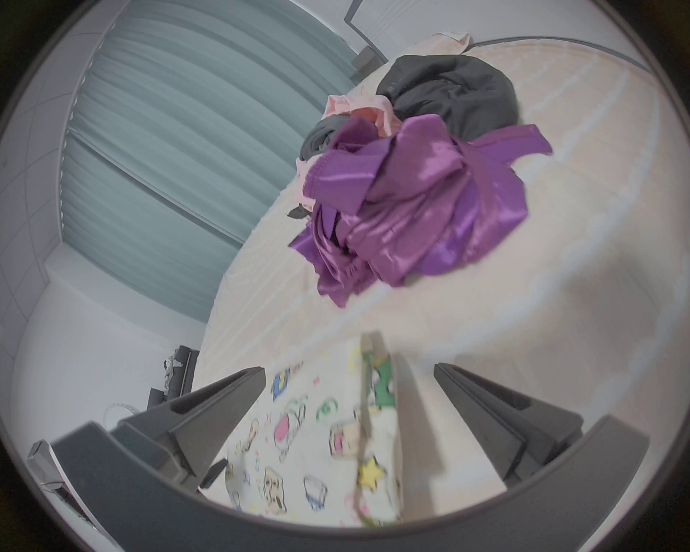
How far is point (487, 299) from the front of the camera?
10.6cm

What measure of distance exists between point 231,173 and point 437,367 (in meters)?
1.616

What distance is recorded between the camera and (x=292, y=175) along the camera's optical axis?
1265mm

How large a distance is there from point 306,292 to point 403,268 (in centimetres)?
17.6

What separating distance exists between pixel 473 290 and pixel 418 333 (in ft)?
0.167

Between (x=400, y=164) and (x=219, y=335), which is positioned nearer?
(x=400, y=164)

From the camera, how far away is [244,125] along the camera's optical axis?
0.955 m

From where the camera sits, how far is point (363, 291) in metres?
0.196

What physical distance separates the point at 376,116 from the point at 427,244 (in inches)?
7.05

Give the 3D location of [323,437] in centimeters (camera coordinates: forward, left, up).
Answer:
(10.5, 1.4, -11.2)

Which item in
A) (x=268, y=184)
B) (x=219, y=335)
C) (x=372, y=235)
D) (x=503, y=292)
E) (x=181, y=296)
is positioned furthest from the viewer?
(x=181, y=296)

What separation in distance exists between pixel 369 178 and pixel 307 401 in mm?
169

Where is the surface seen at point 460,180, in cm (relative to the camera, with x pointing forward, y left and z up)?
(10.6, -7.9, 6.6)

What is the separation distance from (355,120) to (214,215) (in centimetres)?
168.8

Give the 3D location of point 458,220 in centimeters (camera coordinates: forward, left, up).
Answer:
(11.3, -7.8, 3.8)

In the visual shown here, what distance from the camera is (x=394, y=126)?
0.623 feet

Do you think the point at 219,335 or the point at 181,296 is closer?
the point at 219,335

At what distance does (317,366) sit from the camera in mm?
155

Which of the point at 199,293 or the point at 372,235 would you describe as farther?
the point at 199,293

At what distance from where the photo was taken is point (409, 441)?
9.6cm

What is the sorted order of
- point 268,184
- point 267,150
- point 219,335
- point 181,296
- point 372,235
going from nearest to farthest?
point 372,235, point 219,335, point 267,150, point 268,184, point 181,296

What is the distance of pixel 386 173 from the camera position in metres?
0.106

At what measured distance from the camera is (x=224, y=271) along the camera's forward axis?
1.707 metres
